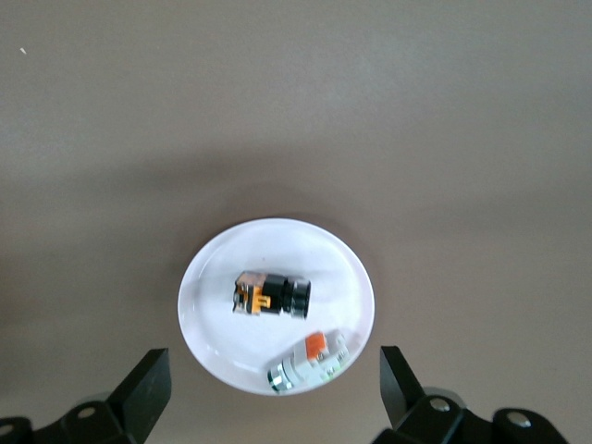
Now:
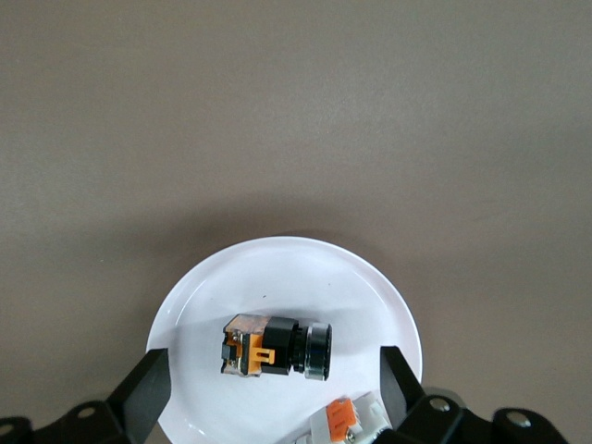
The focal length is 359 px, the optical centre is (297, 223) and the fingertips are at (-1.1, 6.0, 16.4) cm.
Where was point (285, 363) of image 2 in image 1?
[277, 306]
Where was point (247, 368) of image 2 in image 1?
[251, 309]
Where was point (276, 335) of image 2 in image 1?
[272, 288]
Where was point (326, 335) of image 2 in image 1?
[307, 289]
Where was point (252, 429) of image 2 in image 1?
[252, 351]
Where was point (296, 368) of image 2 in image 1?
[285, 310]
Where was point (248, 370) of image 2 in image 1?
[251, 310]
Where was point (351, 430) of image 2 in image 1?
[322, 353]
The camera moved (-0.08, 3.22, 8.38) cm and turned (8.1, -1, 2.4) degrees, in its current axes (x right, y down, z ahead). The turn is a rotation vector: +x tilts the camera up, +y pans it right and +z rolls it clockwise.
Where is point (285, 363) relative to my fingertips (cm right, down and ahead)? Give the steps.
In image 1: (277, 306)
Lens distortion: small
Without the rotation = (277, 306) rotated by (-8.1, 1, -2.4) degrees = (287, 362)
Disparity in x = 287 - 285 = 2 px, too small to triangulate
Depth by eye ≈ 21.4 cm
Right of the camera = (x - centre x) × depth / focal length = (285 - 297) × 21.4 / 359 = -0.7 cm
Down from the camera = (y - centre y) × depth / focal length = (363 - 223) × 21.4 / 359 = 8.3 cm
Offset = (right, down, depth) - fingertips = (-0.7, 8.3, 21.4) - (-1.1, 6.0, 16.4) = (0.4, 2.3, 5.0) cm
Would closing now pinch that exact spot? no
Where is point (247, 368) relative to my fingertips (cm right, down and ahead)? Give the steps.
In image 1: (251, 309)
Lens distortion: small
Without the rotation = (251, 309) rotated by (-8.1, 1, -2.4) degrees = (260, 367)
Disparity in x = 260 - 247 = 13 px
Pixels from centre = 260 - 297 = -37 px
Depth = (focal length × move right - pixels from centre × move ahead) / disparity = (359 × (-0.08) - (-37) × 8.38) / 13 = (-28.72 - (-310.06)) / 13 = 281.34 / 13 = 21.6 cm
Right of the camera = (x - centre x) × depth / focal length = (247 - 297) × 21.6 / 359 = -3.0 cm
Down from the camera = (y - centre y) × depth / focal length = (368 - 223) × 21.6 / 359 = 8.7 cm
Offset = (right, down, depth) - fingertips = (-3.0, 8.7, 21.6) - (-1.1, 6.0, 16.4) = (-1.9, 2.7, 5.2) cm
Would closing now pinch that exact spot? no
